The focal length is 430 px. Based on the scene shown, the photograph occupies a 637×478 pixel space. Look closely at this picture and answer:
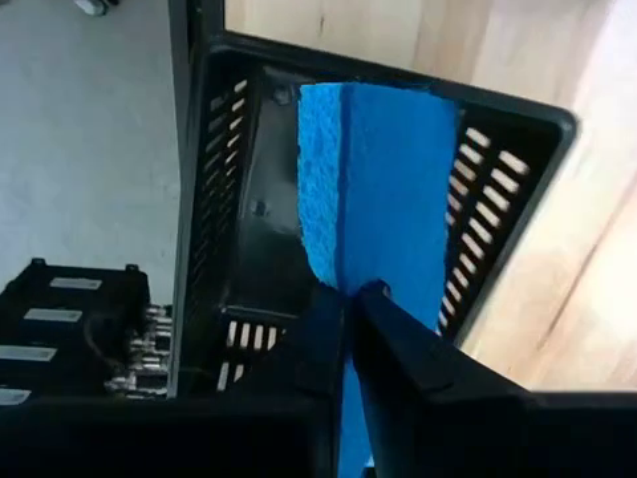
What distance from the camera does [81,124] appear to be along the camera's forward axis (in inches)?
37.64

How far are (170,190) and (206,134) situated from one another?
96.1cm

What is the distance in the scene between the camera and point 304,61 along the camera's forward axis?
5.15 inches

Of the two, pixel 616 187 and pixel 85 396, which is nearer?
pixel 616 187

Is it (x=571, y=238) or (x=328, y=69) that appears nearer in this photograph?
(x=328, y=69)

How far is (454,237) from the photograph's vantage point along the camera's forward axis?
175mm

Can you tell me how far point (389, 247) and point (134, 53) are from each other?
0.943 m

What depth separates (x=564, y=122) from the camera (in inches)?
5.07

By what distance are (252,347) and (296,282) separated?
1.73 inches

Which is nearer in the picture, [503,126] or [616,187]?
[503,126]

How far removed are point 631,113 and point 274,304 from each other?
7.53 inches

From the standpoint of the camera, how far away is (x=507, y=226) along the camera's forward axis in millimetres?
149

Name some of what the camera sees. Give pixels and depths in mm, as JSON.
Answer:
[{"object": "black perforated plastic basket", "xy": [515, 146], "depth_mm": 146}, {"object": "small blue rectangular sponge", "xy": [376, 179], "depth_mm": 107}]

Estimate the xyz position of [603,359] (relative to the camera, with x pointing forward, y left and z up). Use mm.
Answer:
(268, -177, -75)

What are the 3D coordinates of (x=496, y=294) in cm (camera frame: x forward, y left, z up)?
(24.0, -9.9, -3.1)

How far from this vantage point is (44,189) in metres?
1.044

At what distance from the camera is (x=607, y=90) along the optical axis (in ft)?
0.588

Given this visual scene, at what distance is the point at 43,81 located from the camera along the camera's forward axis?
906 millimetres
